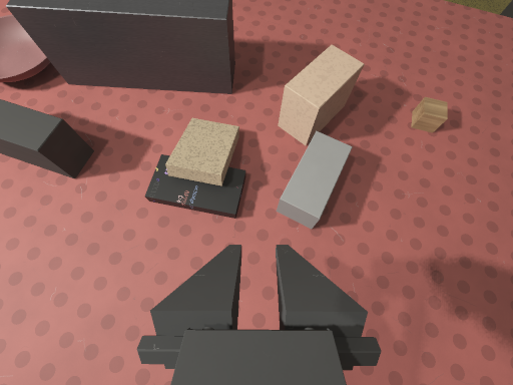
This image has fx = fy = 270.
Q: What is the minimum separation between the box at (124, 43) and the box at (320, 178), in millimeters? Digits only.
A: 137
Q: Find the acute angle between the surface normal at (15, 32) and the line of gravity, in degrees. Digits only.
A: 41
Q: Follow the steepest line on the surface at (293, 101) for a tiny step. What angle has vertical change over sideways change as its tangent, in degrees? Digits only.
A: 90
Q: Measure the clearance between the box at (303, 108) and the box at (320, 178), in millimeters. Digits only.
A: 6
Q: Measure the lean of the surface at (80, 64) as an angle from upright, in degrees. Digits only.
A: 0
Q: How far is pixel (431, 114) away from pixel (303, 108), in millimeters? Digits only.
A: 176
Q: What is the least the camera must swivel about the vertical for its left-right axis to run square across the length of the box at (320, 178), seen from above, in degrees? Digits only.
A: 24
